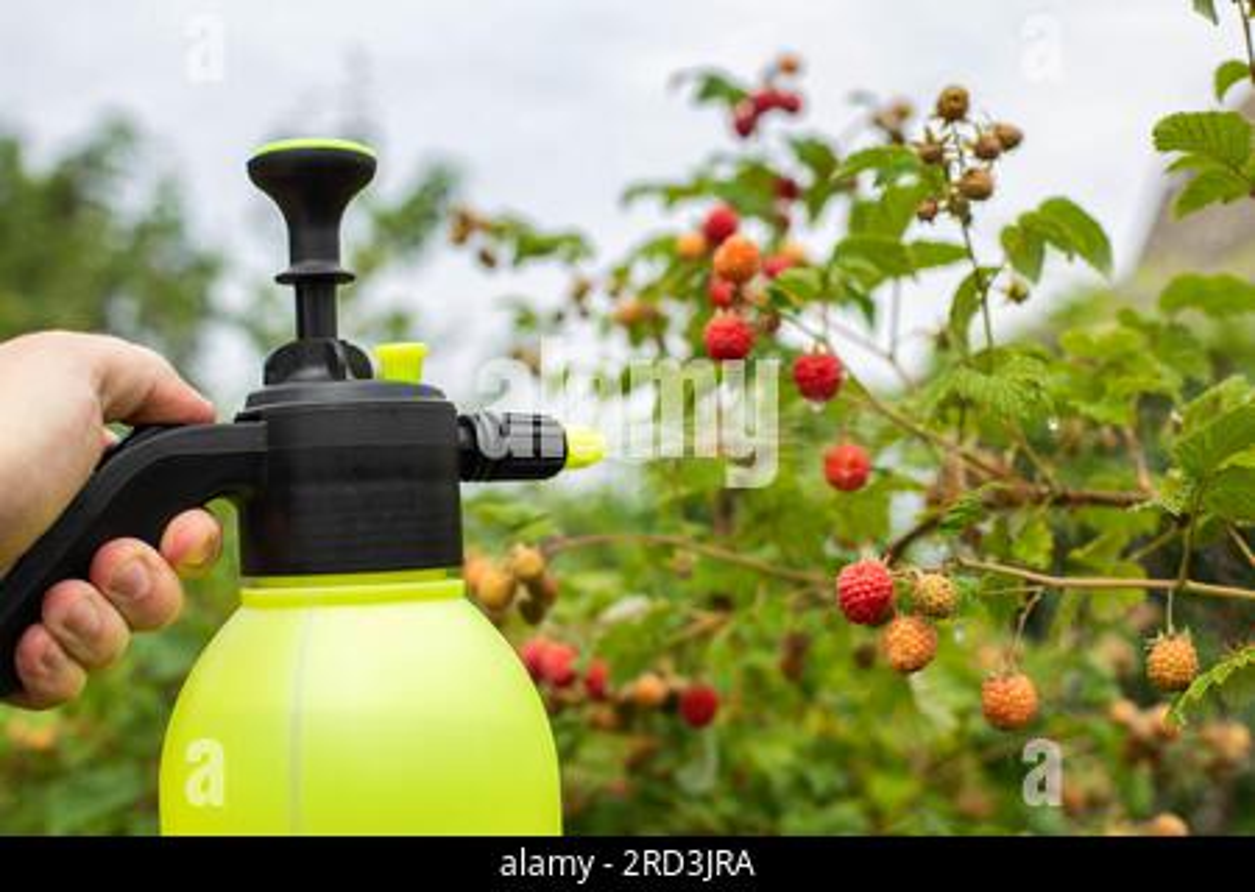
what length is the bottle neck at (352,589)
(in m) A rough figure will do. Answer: 0.07
